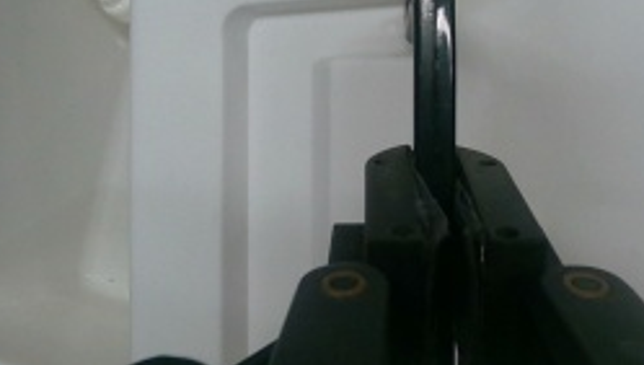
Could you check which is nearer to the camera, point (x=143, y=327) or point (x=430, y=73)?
point (x=430, y=73)
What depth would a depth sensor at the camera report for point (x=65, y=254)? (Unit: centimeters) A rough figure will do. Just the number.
38
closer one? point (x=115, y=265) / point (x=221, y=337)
point (x=221, y=337)
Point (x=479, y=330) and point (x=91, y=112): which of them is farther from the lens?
point (x=91, y=112)
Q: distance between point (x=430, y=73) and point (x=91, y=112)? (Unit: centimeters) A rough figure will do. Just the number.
33
